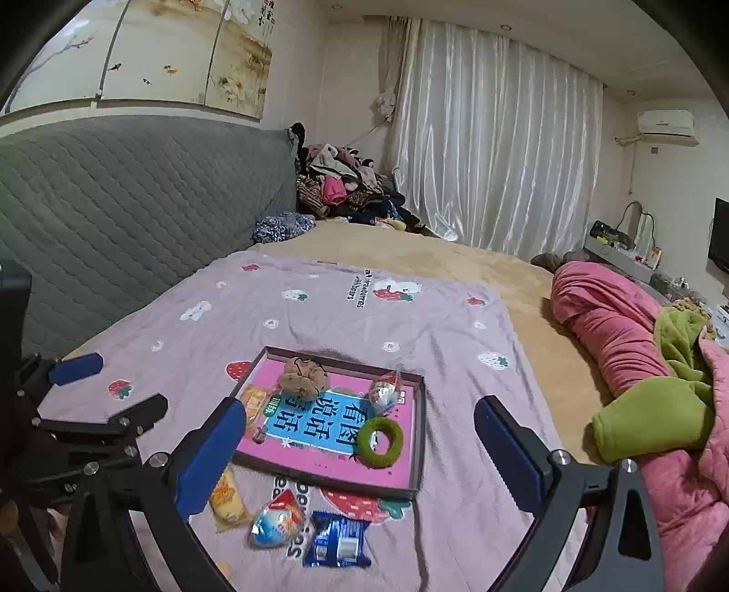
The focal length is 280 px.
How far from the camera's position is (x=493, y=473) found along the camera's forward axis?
0.34 metres

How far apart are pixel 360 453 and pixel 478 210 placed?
8.197 ft

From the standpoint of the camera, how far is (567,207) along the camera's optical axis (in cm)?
214.6

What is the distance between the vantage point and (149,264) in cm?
66.9

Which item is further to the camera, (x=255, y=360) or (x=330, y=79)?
(x=330, y=79)

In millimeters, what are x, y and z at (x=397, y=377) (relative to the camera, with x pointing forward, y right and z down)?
(450, 57, 96)

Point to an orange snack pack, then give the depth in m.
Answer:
(253,401), 0.403 m

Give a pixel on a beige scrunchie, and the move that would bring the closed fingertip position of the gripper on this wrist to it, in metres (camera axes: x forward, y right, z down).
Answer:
[304, 377], offset (0.290, -0.089, 0.054)

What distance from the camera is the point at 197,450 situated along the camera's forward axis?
72mm

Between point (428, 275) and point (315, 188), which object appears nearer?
point (428, 275)

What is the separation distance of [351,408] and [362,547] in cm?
24.2

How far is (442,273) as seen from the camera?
3.477 ft

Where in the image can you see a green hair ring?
(381,442)

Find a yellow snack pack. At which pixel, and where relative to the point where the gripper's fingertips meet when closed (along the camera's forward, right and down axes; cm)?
(227, 499), offset (12.6, -16.3, 18.0)

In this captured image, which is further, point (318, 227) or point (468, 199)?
point (468, 199)

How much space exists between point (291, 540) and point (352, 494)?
0.10 m

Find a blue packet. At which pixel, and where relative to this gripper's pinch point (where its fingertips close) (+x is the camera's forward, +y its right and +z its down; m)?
(338, 540), offset (0.107, -0.027, 0.208)

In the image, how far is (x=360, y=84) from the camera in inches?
78.86

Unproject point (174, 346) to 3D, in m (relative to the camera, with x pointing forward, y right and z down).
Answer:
(0.507, -0.406, 0.060)

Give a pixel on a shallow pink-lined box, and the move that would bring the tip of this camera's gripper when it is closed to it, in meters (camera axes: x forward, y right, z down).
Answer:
(417,451), offset (0.247, 0.081, 0.161)

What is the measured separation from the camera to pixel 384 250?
4.076 feet

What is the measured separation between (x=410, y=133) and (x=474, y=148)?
23.34 inches

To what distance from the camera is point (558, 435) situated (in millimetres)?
406
